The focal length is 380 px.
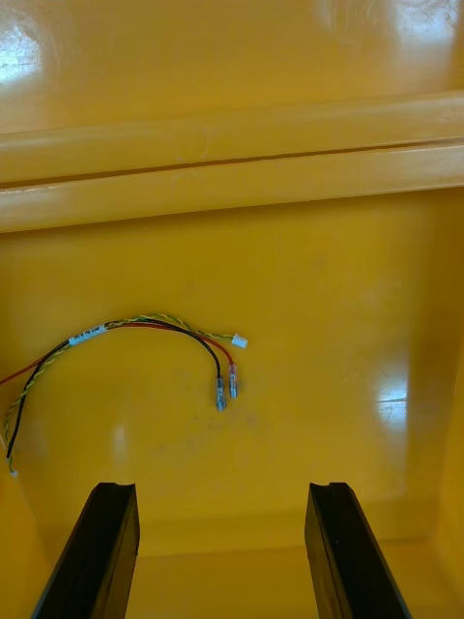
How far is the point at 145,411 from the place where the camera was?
249mm

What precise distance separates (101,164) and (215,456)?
0.670ft

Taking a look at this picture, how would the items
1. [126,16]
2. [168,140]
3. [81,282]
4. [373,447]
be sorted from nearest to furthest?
[168,140], [126,16], [81,282], [373,447]

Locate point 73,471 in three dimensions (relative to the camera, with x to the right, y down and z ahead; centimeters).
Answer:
(-10.6, 11.5, 26.8)

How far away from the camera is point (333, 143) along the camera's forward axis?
0.132m

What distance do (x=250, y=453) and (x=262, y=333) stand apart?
92mm

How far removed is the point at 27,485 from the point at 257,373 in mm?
187

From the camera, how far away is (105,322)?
0.737 ft

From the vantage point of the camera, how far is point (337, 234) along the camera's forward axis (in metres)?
0.207

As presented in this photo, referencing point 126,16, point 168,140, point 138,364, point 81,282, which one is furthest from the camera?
point 138,364

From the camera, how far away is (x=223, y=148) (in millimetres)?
132

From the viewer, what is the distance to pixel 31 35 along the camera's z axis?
17.0 centimetres

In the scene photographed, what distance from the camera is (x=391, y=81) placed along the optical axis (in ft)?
0.591

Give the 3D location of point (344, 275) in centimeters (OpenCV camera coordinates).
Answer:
(6.8, -1.9, 21.6)

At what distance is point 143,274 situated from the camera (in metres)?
0.214

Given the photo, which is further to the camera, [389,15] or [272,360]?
[272,360]

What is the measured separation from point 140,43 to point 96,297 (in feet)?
0.422

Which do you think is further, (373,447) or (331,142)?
(373,447)

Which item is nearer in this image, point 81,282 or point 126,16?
point 126,16

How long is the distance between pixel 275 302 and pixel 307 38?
0.426 feet

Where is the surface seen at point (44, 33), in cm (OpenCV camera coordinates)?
(-8.1, -12.4, 17.0)

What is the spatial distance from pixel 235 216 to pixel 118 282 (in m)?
0.075

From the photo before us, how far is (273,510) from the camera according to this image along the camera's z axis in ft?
0.934
